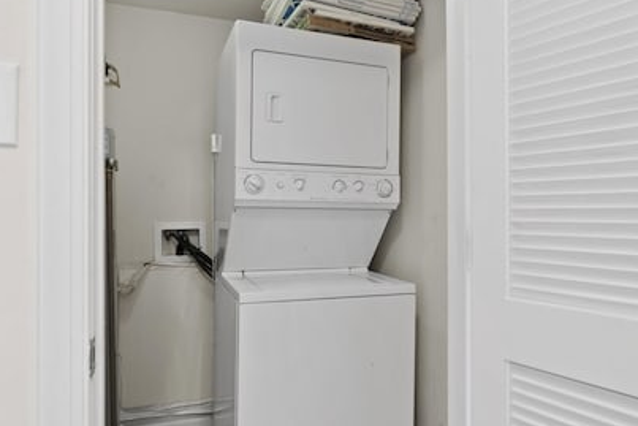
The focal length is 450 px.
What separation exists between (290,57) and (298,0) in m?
0.25

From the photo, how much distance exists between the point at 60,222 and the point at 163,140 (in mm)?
1820

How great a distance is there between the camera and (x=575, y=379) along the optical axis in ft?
2.49

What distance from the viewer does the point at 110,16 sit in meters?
2.37

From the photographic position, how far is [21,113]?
2.43 ft

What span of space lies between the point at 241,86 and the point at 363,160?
594 mm

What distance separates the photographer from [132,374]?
2.36m

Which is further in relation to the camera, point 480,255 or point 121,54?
point 121,54

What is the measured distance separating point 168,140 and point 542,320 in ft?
7.02

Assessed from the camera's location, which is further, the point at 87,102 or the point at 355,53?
the point at 355,53

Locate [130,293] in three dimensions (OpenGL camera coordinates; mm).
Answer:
(-978, -420, -2368)

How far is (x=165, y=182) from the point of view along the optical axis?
8.10 feet

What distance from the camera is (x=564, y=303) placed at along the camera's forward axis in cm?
78

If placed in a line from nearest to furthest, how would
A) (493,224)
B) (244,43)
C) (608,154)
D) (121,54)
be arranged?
(608,154)
(493,224)
(244,43)
(121,54)

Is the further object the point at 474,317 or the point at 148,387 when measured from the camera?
the point at 148,387

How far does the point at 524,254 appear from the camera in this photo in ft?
2.80

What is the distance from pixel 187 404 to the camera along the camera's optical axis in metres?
2.44

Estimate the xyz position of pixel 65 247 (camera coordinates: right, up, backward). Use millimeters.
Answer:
(-413, -57, -744)

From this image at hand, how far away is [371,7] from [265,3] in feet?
1.90

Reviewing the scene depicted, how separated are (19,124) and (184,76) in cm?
187

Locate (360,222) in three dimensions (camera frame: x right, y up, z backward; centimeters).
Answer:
(19, -4, -205)

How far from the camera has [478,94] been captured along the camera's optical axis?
0.95m

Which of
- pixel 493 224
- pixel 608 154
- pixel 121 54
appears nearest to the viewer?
pixel 608 154
